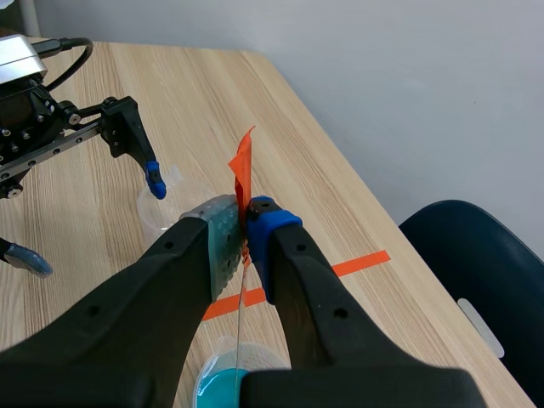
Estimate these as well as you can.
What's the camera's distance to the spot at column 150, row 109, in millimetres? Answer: 632 millimetres
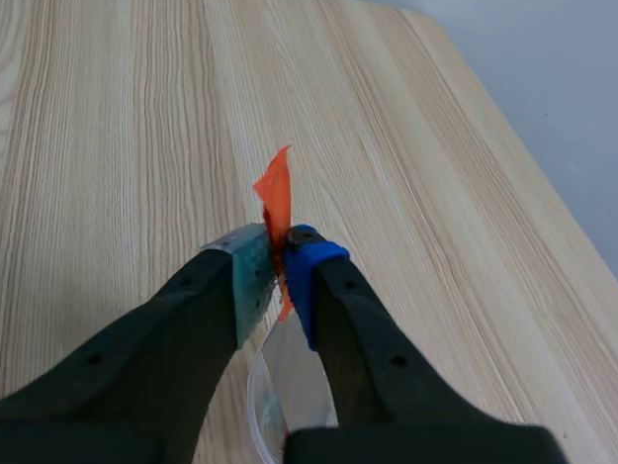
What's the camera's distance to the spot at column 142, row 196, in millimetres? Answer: 296 millimetres
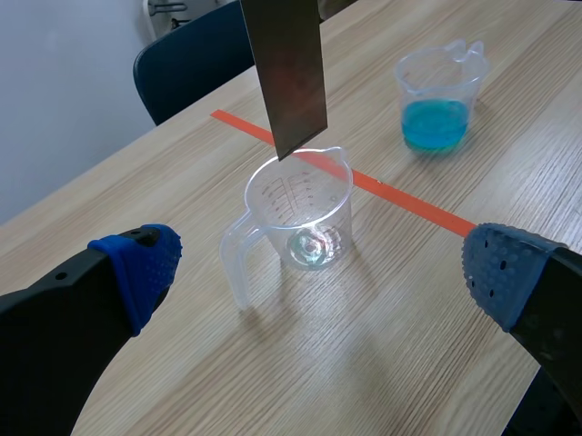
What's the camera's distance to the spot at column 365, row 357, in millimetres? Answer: 287 millimetres
